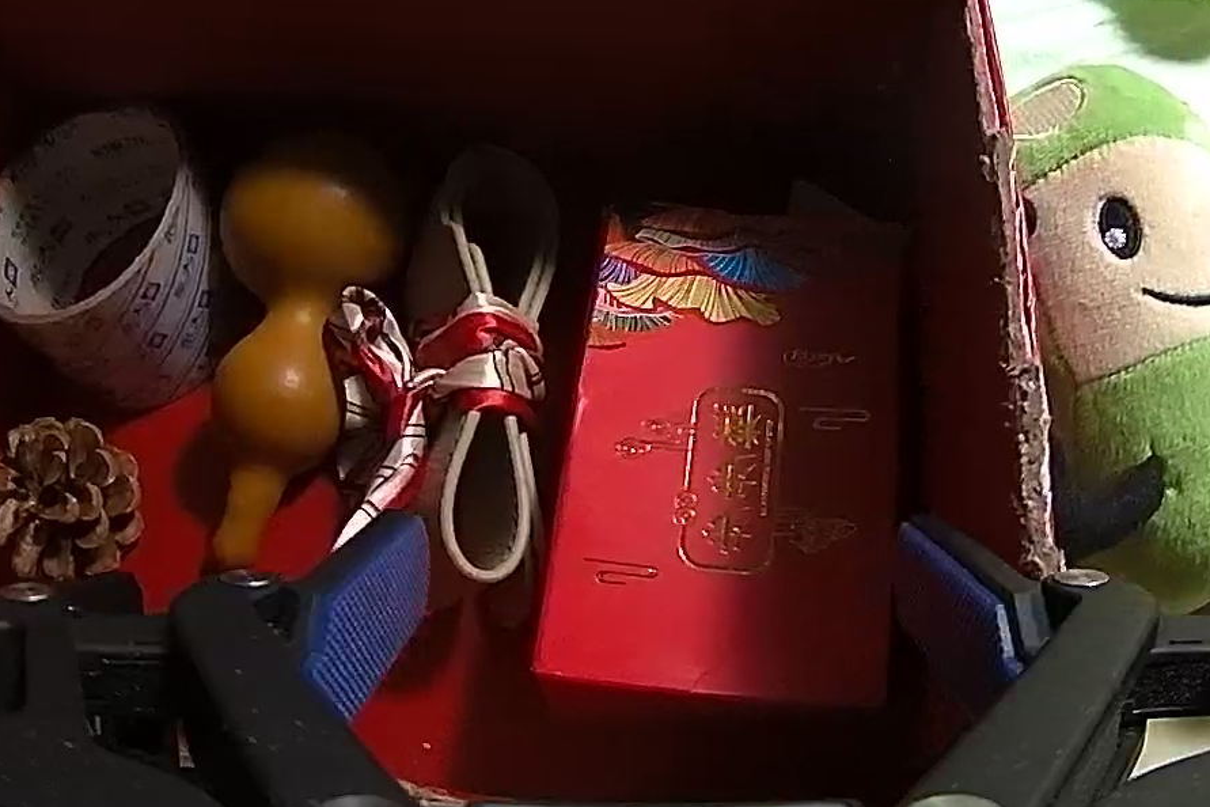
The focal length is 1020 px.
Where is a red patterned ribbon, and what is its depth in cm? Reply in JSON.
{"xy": [485, 378], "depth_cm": 25.3}
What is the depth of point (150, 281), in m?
0.262
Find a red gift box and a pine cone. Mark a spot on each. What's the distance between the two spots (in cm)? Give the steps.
Red gift box: pixel (739, 459), depth: about 24.1 cm
Pine cone: pixel (59, 500), depth: about 24.8 cm
Difference across the image: about 19.3 cm
Depth difference = 24.8 - 24.1 = 0.7 cm
Straight-line distance = sqrt(difference across the image^2 + depth difference^2) = sqrt(19.3^2 + 0.7^2) = 19.3 cm
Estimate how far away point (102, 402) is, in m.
0.293
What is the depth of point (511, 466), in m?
0.249
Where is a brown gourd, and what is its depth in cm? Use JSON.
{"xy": [298, 324], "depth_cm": 27.8}
